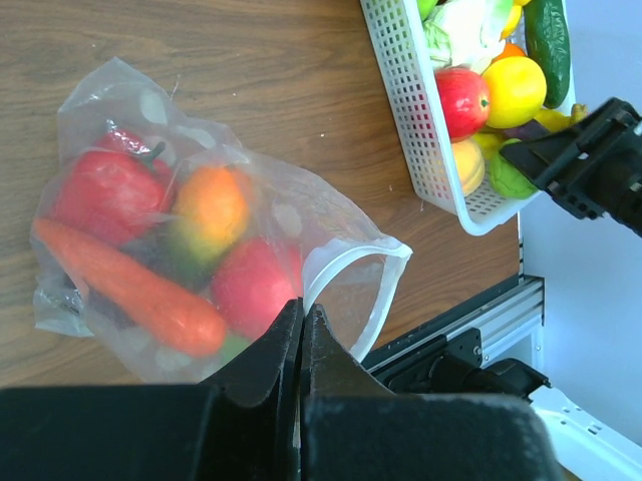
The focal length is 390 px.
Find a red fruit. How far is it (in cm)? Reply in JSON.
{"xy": [464, 94], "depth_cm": 39.9}
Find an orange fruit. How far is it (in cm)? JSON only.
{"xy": [512, 50], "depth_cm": 47.4}
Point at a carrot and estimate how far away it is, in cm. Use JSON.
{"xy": [184, 321], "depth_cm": 25.3}
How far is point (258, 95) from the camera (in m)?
0.387
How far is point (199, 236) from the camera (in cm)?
26.0
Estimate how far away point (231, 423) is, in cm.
4.2
